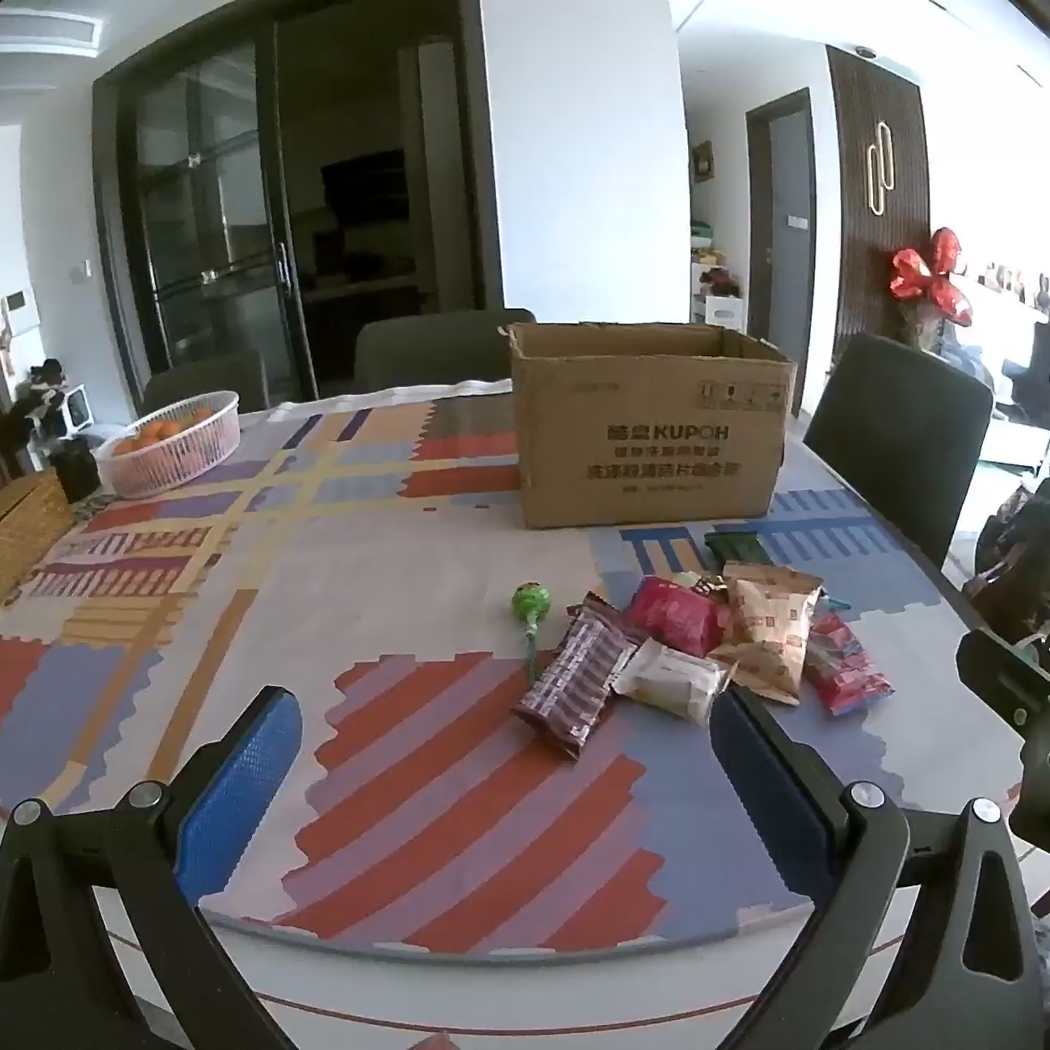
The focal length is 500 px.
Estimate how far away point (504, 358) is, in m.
0.90
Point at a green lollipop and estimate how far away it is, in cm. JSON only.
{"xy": [531, 603], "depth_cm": 32.2}
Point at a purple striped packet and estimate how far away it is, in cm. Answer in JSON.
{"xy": [562, 705], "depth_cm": 25.6}
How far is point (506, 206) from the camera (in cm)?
122.4
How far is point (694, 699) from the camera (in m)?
0.24
